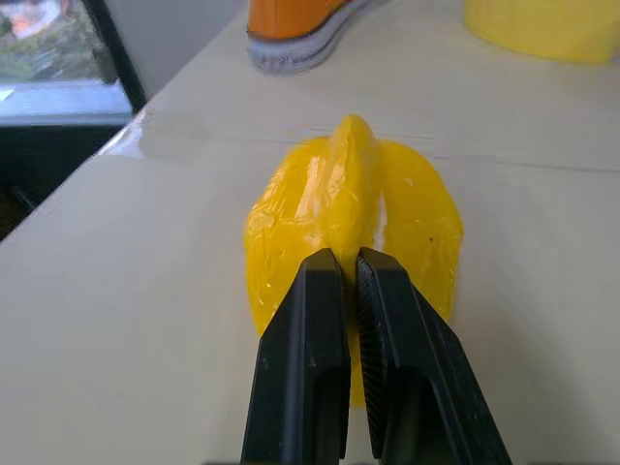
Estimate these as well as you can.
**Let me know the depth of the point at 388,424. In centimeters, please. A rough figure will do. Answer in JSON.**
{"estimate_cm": 7}

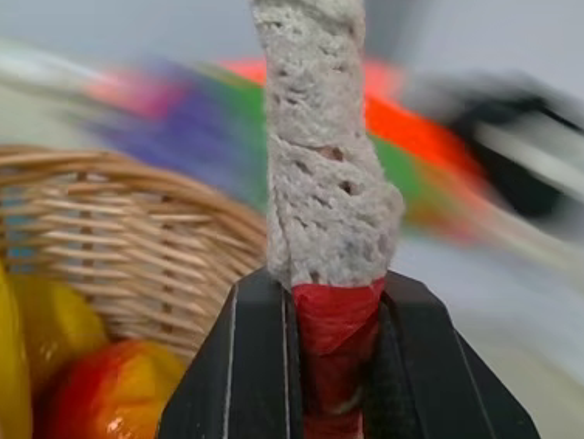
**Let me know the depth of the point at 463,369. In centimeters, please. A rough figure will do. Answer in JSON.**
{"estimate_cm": 7}

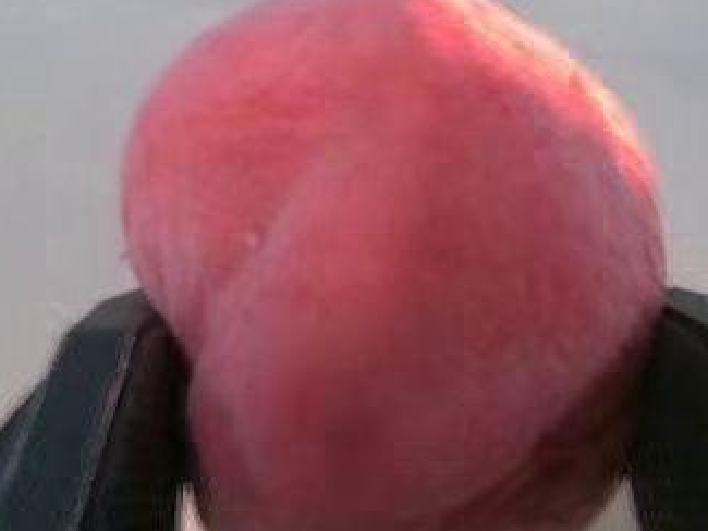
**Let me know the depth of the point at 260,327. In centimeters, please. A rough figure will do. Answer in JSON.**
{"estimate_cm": 7}

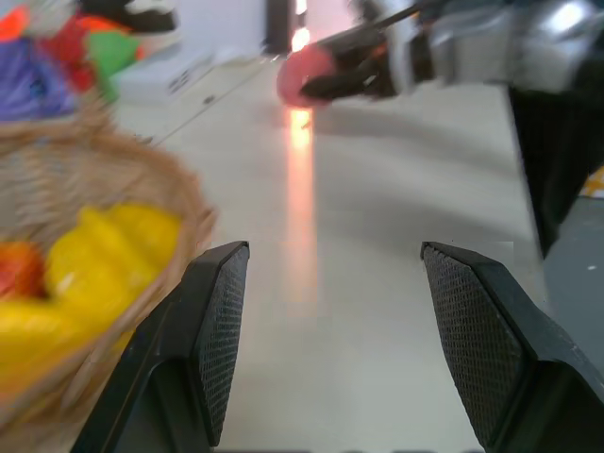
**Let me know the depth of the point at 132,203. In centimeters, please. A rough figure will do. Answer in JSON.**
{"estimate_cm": 24}

